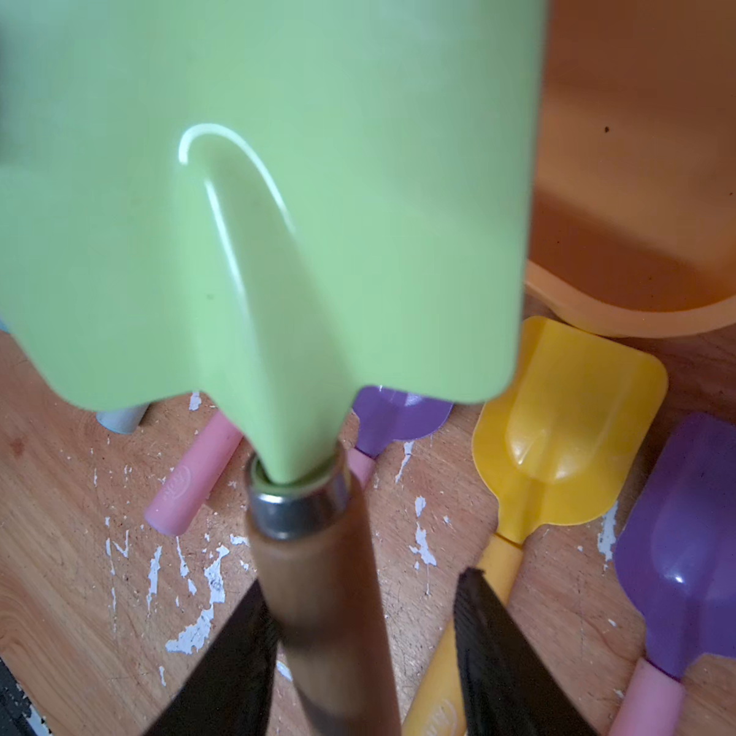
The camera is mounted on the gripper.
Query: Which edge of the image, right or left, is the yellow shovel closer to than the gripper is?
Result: right
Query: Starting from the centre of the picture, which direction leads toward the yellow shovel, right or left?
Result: right
